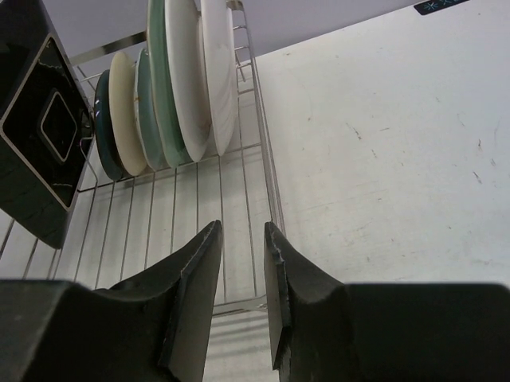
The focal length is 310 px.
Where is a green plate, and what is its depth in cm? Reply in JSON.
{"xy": [174, 149], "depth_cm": 32.0}
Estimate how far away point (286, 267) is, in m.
0.09
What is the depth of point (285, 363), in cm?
7.2
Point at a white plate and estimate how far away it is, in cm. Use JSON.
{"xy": [181, 13], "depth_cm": 25.9}
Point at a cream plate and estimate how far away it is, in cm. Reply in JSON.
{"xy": [121, 85], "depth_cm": 32.7}
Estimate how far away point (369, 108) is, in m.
0.40
